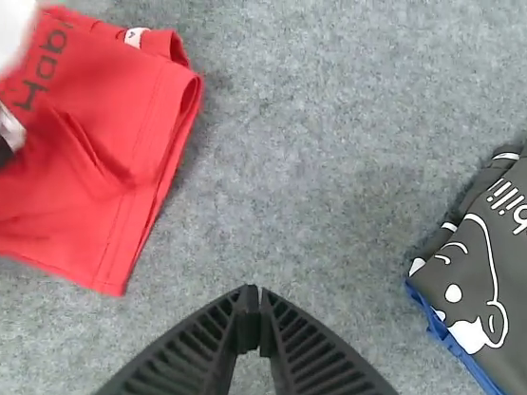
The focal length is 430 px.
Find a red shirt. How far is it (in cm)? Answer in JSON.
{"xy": [80, 181], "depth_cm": 24.4}
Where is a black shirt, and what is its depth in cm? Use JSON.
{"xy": [516, 275], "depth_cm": 27.6}
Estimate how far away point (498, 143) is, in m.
0.33
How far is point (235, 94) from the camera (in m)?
0.29
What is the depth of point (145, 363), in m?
0.10
